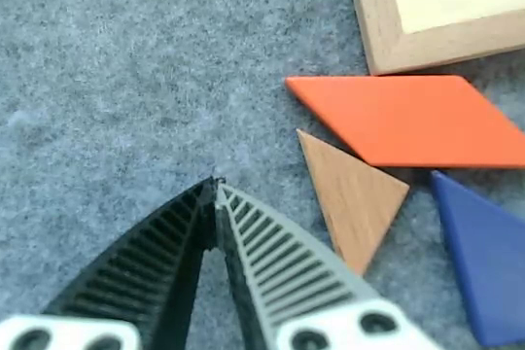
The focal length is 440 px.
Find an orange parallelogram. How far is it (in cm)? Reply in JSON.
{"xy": [413, 121], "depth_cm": 12.0}
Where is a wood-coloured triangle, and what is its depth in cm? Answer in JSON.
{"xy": [352, 198], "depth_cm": 12.0}
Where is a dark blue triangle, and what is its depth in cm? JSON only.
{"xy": [501, 267], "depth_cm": 11.4}
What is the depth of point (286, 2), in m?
0.14
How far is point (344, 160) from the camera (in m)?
0.12
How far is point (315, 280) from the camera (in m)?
0.09
